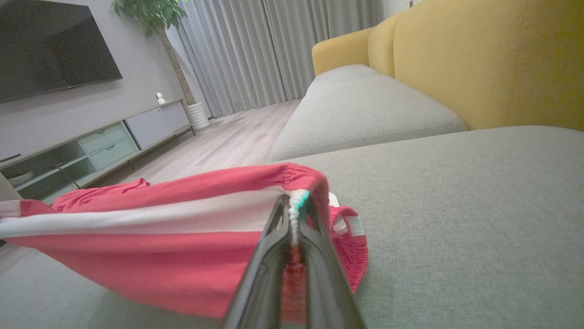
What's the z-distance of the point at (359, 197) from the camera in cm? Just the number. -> 29.1
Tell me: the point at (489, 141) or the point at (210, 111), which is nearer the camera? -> point at (489, 141)
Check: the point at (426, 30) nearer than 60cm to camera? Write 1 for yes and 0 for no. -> 0
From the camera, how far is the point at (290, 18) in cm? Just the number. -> 320.5
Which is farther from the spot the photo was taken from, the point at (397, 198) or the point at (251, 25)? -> point at (251, 25)
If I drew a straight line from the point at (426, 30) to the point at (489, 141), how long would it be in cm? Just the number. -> 70.5
